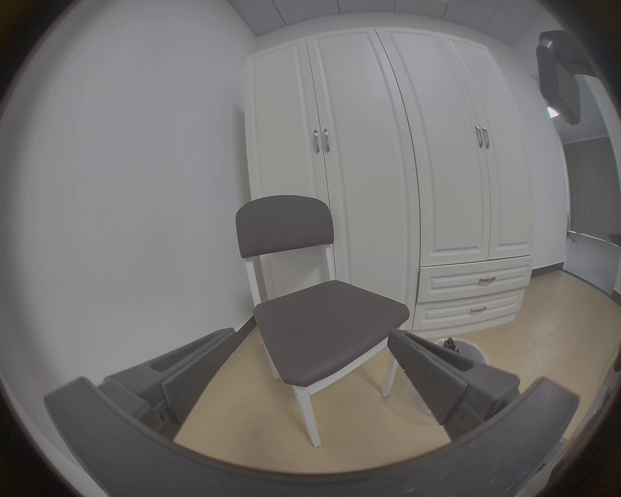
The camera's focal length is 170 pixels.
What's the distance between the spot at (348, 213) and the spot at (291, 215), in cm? Approximately 26.5cm.
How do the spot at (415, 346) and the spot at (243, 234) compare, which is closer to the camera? The spot at (415, 346) is nearer.
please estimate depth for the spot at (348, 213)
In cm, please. 72.2cm.
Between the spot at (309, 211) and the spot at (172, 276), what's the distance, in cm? Straight line: 62.9cm.
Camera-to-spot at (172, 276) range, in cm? Depth: 57.2cm.
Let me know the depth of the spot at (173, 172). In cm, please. Roughly 56.6cm from the viewpoint.
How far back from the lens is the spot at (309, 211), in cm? 65.4cm.
